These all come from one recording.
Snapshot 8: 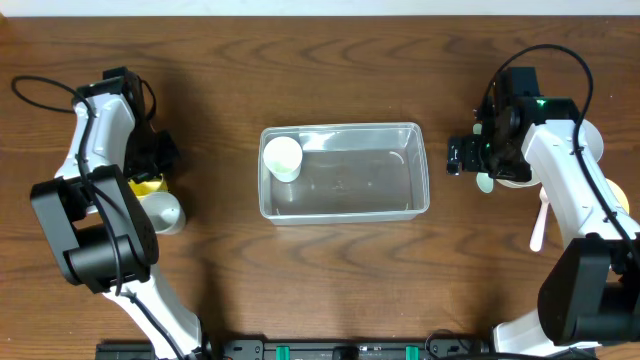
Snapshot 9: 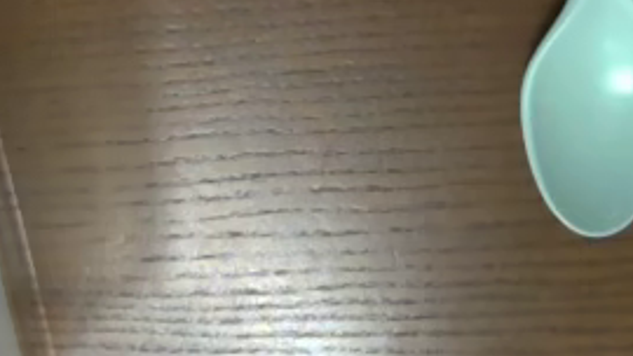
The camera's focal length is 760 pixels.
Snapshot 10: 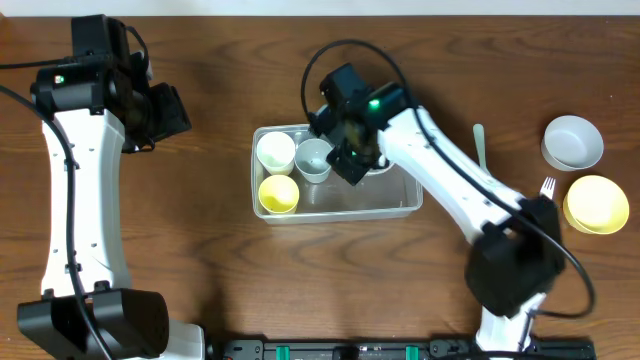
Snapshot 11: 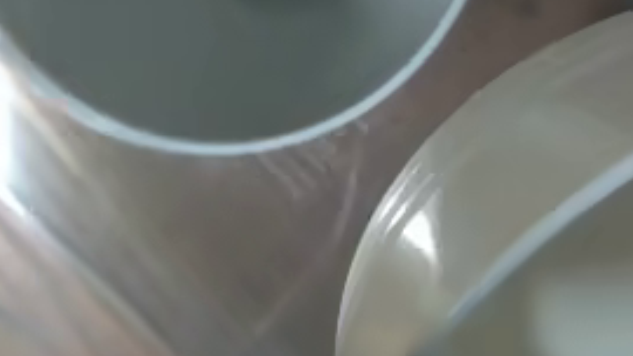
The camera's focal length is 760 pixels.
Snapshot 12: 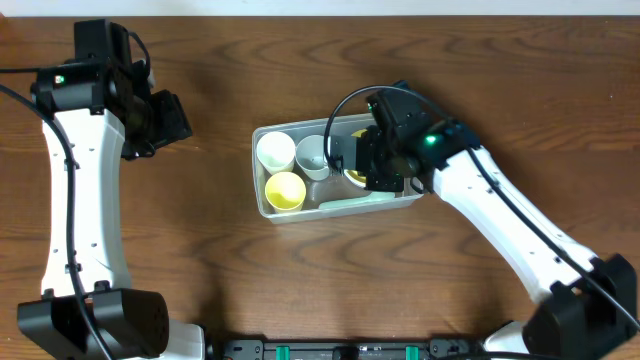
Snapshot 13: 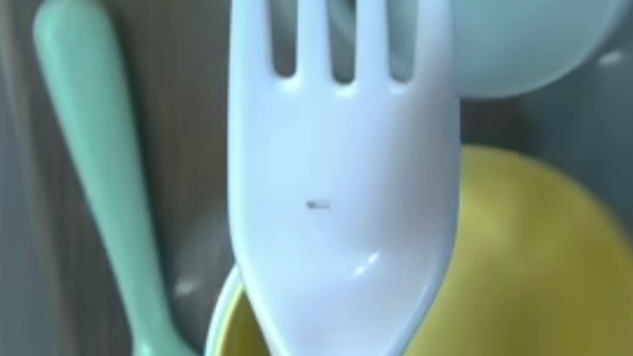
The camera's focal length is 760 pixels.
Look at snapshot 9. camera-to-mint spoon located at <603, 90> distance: 17 centimeters.
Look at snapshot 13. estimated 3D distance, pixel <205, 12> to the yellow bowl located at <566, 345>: 14 centimeters.
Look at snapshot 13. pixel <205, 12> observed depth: 23 centimeters.
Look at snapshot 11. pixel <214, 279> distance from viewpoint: 22 centimeters.
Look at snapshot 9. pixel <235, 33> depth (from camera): 18 centimeters.
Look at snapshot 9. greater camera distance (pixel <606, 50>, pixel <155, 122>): Pixel <155, 122>.
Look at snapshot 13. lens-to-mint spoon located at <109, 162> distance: 23 centimeters.
